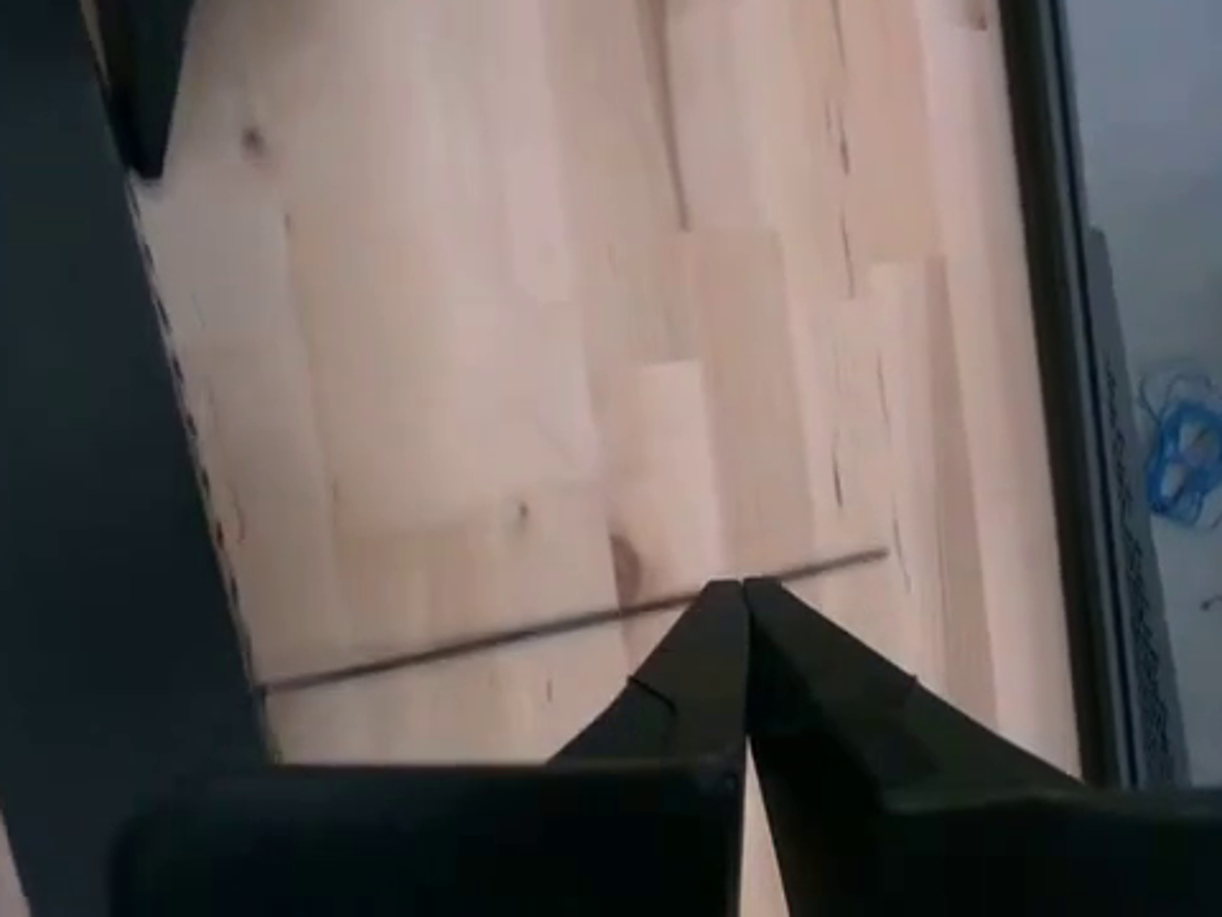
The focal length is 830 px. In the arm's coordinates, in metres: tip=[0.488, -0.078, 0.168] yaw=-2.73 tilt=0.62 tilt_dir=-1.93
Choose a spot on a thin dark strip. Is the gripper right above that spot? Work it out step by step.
Thin dark strip: pixel (456, 648)
Where the gripper would land: (481, 553)
Gap right in the image ~ -0.005 m
Gap up in the image ~ -0.027 m
Image right, in the arm's axes = (cos(yaw), sin(yaw)) = (cos(-2.73), sin(-2.73)) = (-0.916, -0.400)
Image up, in the arm's axes = (-sin(yaw), cos(yaw)) = (0.400, -0.916)
Move = gap right * image right + gap up * image up = -0.005 * (-0.916, -0.400) + (-0.027) * (0.400, -0.916) = (-0.006, 0.027) m
Target = tip + move = (0.488, -0.078) + (-0.006, 0.027) = (0.482, -0.051) m
Length of the move = sqrt((-0.006)**2 + 0.027**2) = 0.028 m
Lined up (within 0.02 m)? 0.028 >= 0.02, so no
